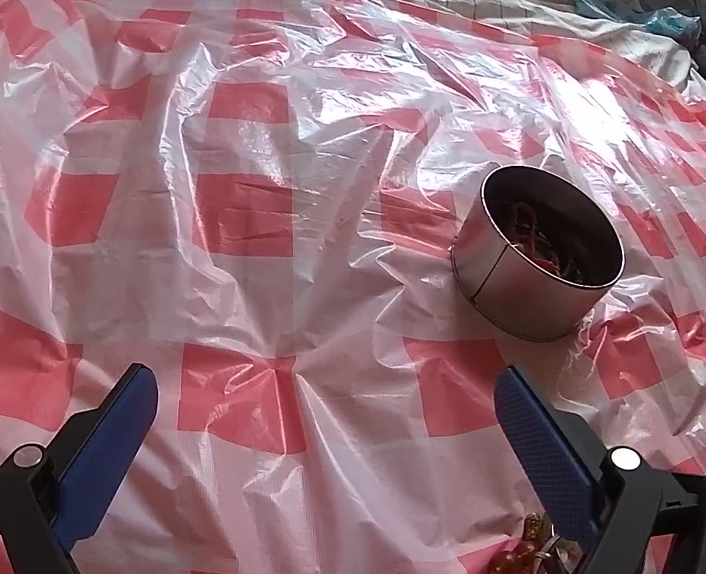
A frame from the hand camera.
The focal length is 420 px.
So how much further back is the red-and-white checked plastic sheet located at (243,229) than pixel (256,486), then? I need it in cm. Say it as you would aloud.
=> Eight centimetres
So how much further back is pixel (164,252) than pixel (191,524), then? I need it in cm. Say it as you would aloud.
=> Seven centimetres
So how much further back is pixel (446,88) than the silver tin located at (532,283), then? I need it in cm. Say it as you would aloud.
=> Twenty centimetres
